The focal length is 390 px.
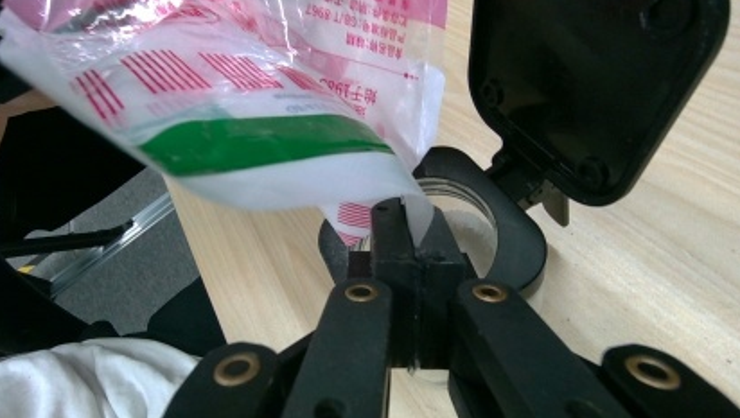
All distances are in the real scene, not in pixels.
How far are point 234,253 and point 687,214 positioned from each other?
27.7cm

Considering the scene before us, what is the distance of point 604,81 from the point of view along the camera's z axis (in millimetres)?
100

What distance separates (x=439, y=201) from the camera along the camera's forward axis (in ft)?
0.539

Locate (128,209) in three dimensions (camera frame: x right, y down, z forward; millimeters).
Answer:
(-880, 0, 1412)

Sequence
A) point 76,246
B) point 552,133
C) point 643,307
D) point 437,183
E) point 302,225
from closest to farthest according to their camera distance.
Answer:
point 552,133 → point 437,183 → point 643,307 → point 302,225 → point 76,246

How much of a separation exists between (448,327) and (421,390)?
13.5 cm

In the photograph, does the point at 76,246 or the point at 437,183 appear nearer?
the point at 437,183

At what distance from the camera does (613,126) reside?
10.4 cm

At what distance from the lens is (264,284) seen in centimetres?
26.4

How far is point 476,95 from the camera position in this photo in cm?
15.3

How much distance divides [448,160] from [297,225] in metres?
0.149

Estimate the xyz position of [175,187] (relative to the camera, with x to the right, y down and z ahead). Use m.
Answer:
(-0.175, -0.019, 0.350)

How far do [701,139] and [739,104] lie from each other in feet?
0.099

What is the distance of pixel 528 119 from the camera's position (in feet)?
0.444

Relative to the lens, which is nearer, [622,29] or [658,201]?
[622,29]

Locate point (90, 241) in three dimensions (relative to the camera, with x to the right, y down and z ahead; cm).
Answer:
(-94.0, 10.9, 130.4)

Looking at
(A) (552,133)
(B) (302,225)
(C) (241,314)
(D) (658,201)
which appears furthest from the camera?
(B) (302,225)

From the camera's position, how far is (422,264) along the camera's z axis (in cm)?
8.0

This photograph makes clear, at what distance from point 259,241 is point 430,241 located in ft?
0.719

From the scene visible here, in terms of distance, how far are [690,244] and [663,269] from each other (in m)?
0.019

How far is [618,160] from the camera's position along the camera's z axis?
0.353ft

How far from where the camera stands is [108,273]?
127.8 centimetres

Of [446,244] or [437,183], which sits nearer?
[446,244]
